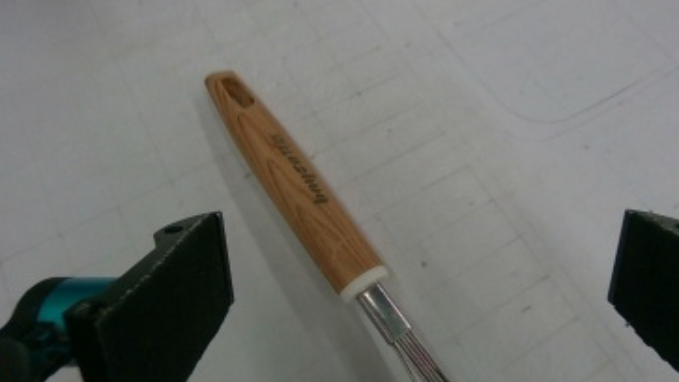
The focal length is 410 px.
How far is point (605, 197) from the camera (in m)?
0.18
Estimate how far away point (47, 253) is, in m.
0.16
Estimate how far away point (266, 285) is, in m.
0.16
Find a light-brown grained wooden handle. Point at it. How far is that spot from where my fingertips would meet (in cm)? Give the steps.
Where the fingertips would meet: pixel (407, 233), depth ~ 11.2 cm
Light-brown grained wooden handle: pixel (317, 216), depth ~ 14.8 cm
Ahead = object depth - fingertip depth = 14.8 - 11.2 = 3.6 cm
Right of the fingertips ~ -3.0 cm
Down from the fingertips ~ -0.4 cm
Straight-line distance = sqrt(ahead**2 + right**2 + down**2) = sqrt(3.6**2 + (-3.0)**2 + (-0.4)**2) = 4.7 cm
